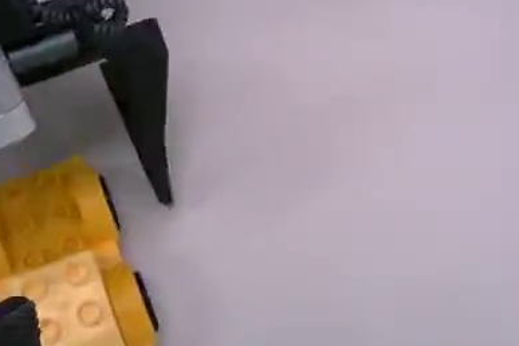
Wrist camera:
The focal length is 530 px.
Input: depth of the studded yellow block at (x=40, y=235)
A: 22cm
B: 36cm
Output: A
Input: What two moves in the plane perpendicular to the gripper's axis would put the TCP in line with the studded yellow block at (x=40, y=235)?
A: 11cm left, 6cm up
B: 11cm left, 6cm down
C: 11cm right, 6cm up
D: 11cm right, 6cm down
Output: B
